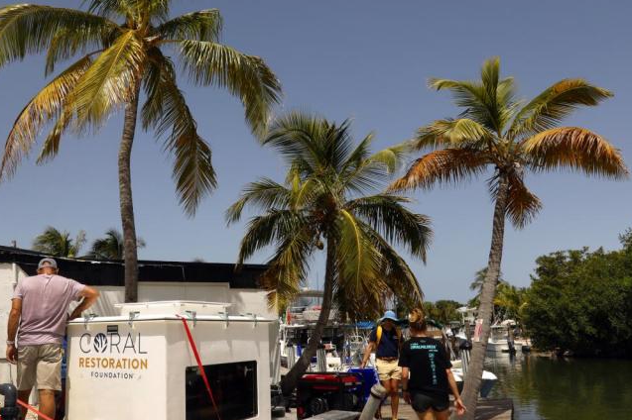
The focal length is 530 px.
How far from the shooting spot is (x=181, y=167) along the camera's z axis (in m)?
11.0

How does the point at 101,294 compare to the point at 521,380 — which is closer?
the point at 101,294

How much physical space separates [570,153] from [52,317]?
9.01 metres

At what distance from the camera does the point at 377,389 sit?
299cm

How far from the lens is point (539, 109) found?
1033cm

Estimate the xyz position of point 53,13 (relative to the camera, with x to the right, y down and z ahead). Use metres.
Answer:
(-4.77, -3.57, 9.34)

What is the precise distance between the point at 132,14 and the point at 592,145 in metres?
8.63

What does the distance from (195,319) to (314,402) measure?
14.8 ft

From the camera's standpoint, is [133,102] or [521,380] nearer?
[133,102]

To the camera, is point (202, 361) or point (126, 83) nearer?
point (202, 361)

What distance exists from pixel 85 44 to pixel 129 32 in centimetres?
122

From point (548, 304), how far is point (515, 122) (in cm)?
5436

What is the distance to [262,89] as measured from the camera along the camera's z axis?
10.6 m

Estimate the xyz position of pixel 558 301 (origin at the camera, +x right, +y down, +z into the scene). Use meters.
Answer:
(25.29, 9.82, 58.00)

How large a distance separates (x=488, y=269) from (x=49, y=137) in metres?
9.03

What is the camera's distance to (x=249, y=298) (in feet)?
45.8

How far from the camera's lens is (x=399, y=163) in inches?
558

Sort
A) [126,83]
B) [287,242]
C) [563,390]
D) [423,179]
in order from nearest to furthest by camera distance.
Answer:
[126,83], [423,179], [287,242], [563,390]

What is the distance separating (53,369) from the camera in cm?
466

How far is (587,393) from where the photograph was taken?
2692 centimetres

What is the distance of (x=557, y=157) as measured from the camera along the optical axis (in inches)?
405

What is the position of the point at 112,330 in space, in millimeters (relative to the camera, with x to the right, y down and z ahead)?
(-1799, 1065, 4429)

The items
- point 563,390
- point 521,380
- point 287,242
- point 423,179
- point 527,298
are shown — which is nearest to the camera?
point 423,179
